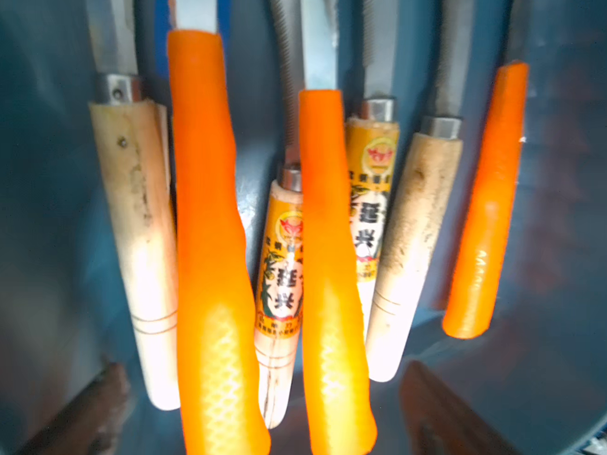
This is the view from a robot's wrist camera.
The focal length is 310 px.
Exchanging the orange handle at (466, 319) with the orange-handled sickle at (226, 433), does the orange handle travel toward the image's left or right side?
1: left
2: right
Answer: 1
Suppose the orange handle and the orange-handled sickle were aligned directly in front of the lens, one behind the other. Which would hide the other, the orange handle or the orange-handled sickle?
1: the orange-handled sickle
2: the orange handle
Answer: 1
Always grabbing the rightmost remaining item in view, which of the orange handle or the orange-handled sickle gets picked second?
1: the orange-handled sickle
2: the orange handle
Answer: 1
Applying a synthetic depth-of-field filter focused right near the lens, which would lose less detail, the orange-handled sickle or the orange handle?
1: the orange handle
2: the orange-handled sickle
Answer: 2
